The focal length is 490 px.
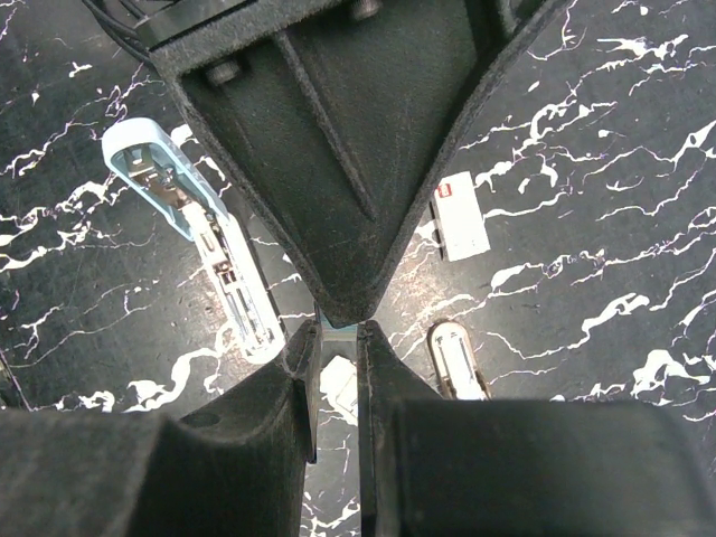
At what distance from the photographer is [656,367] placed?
344mm

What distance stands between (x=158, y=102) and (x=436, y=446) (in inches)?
13.88

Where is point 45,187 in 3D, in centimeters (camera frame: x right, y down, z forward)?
(-21.2, -5.5, 33.0)

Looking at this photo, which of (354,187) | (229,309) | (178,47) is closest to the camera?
(178,47)

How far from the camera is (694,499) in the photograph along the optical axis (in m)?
0.030

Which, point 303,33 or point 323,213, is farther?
point 323,213

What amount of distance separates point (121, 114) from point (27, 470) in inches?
13.76

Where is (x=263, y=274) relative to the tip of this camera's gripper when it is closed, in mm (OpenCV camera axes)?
(-59, -15, 186)

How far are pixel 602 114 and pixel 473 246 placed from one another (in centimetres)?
13.6

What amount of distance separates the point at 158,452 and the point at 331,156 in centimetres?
8.3

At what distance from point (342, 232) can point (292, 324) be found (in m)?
0.226

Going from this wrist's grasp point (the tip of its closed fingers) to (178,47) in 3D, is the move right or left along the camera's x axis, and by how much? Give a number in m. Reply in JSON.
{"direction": "left", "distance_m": 0.026}

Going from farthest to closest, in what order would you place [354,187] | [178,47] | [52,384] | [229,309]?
[52,384] > [229,309] > [354,187] > [178,47]

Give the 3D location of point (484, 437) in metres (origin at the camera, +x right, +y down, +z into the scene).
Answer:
(0.009, 0.011, 0.033)

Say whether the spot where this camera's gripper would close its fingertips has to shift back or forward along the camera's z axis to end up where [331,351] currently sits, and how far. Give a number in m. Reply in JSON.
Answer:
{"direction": "forward", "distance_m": 0.190}

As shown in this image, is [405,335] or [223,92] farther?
[405,335]

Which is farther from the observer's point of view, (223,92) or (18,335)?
(18,335)

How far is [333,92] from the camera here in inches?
3.96

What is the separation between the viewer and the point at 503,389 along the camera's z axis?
0.342m

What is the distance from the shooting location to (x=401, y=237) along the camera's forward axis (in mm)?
121

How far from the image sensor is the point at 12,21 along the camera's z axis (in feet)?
1.071

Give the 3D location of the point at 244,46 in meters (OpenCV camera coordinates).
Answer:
(-0.020, -0.040, 0.087)

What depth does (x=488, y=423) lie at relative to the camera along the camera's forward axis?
0.109 feet

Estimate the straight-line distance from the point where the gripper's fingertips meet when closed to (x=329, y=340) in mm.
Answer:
193

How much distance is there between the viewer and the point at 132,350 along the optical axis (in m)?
0.334

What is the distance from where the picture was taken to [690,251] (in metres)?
0.343

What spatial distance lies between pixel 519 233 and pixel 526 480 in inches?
12.89
